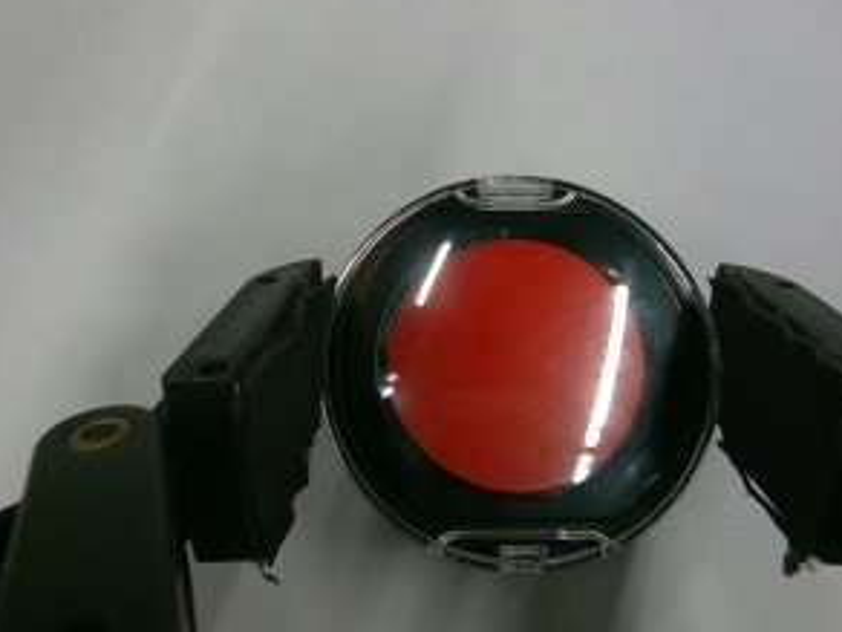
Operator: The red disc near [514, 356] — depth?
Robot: 3.3 in
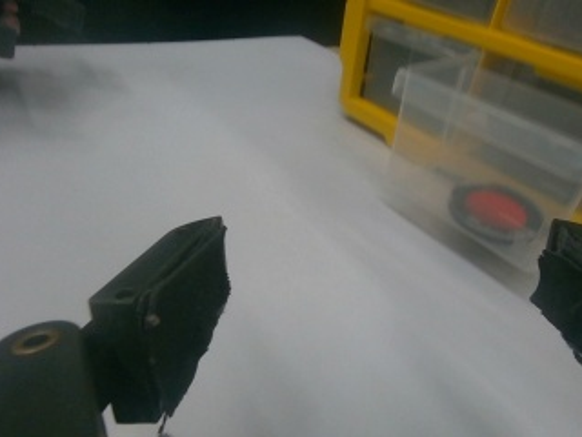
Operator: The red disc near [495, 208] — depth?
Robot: 8.9 in
